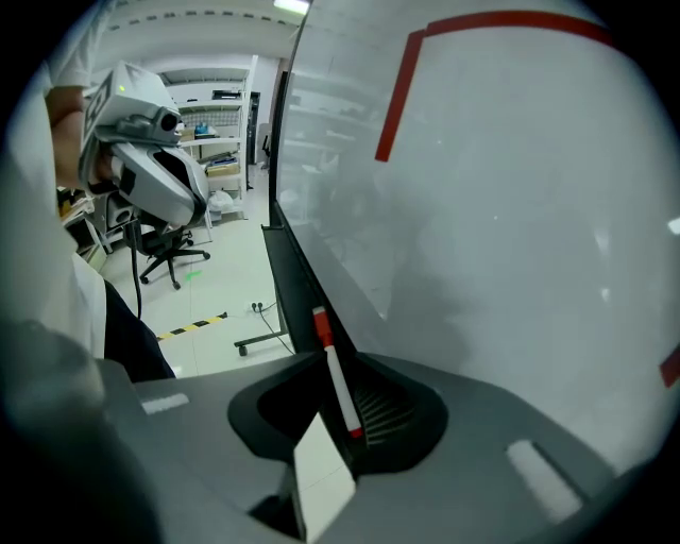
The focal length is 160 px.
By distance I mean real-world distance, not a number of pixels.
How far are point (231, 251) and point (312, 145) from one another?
1.438m

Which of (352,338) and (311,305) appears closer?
(352,338)

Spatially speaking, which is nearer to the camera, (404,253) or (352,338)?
(404,253)

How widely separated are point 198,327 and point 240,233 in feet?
3.294

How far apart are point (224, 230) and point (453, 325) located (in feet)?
6.188

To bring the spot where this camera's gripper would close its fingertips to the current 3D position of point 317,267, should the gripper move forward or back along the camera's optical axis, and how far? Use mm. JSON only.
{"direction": "forward", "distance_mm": 71}

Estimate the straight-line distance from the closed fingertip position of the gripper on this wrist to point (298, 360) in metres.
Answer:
0.026

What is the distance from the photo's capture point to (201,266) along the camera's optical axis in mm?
1051

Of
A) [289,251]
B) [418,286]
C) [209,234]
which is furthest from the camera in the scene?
[209,234]

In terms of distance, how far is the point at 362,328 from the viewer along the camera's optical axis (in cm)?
12.0

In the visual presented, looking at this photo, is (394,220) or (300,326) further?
(300,326)

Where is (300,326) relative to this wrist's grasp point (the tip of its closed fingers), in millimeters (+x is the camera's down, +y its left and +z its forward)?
(-3, 31, 33)

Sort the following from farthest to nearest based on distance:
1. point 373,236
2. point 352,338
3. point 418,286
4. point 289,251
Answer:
point 289,251, point 352,338, point 373,236, point 418,286

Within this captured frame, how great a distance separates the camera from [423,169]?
0.056 meters

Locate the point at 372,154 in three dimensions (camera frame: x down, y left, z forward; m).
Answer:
(-0.067, -0.018, 0.079)

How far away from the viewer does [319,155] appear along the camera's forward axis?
0.142m

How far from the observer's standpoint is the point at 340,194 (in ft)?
0.390

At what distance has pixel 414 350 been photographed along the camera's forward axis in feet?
0.287

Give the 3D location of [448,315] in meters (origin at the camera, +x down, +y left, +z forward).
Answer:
(0.017, -0.044, 0.057)

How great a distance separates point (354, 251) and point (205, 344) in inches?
41.74

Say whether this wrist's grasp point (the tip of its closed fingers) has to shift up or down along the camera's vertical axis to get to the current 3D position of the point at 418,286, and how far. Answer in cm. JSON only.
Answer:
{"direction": "up", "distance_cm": 4.7}

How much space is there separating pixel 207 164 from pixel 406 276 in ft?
7.270

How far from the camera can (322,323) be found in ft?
0.449

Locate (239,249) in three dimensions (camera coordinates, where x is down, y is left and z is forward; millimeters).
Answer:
(-208, 905, 1279)

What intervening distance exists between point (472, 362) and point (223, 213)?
6.825 feet

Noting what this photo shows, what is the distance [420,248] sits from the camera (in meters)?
0.066

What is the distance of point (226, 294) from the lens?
95.9cm
